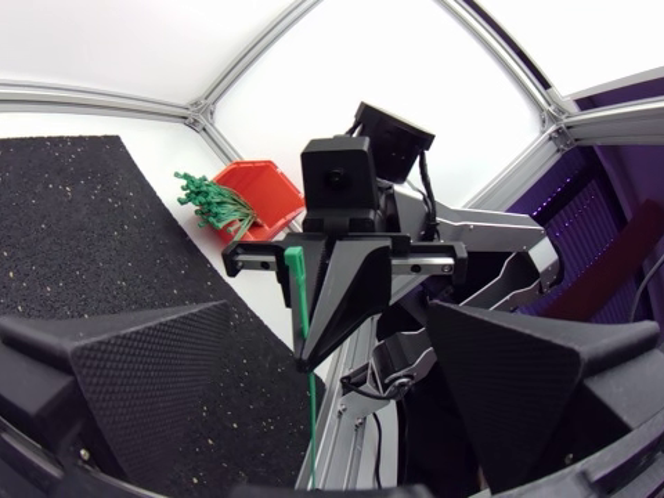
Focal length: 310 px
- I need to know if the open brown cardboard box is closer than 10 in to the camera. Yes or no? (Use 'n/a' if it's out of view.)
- n/a
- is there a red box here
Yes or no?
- yes
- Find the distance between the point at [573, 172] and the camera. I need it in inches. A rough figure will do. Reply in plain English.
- The depth of the point at [573, 172] is 85 in.
